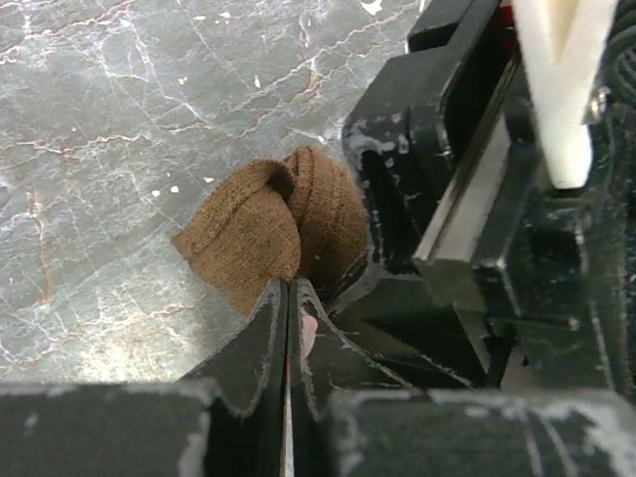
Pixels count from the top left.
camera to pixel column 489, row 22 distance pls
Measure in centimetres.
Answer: 7.7 centimetres.
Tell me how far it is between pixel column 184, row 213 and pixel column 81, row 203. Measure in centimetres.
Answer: 3.9 centimetres.
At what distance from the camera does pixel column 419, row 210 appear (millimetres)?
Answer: 77 millimetres.
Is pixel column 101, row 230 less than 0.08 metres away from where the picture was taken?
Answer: Nope.
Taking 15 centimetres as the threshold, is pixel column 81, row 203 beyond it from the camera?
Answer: Yep.
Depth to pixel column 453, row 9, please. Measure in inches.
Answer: 3.5 inches.
